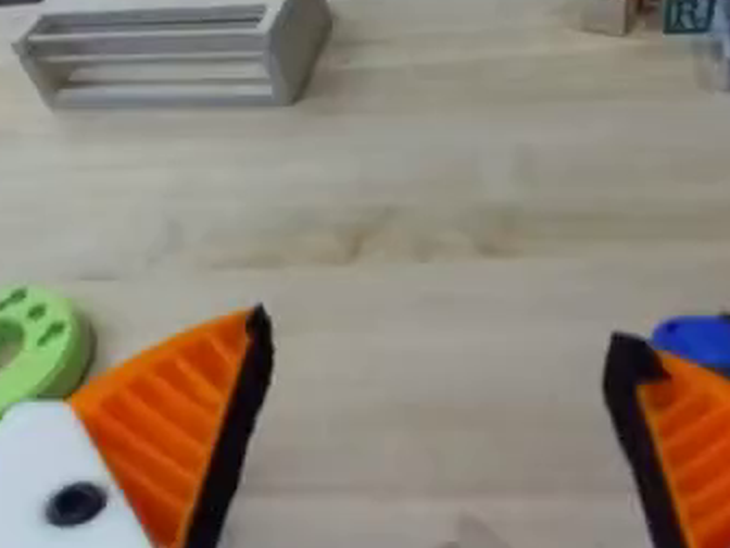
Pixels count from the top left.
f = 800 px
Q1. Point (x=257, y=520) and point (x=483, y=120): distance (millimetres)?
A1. 277 mm

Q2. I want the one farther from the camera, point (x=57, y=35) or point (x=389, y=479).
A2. point (x=57, y=35)

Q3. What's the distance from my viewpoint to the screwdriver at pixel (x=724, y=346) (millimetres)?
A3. 312 mm

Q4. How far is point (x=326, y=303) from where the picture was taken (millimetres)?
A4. 415 mm

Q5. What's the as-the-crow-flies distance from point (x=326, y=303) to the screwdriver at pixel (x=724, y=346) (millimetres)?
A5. 195 mm

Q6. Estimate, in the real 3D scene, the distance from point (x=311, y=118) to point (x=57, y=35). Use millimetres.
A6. 186 mm

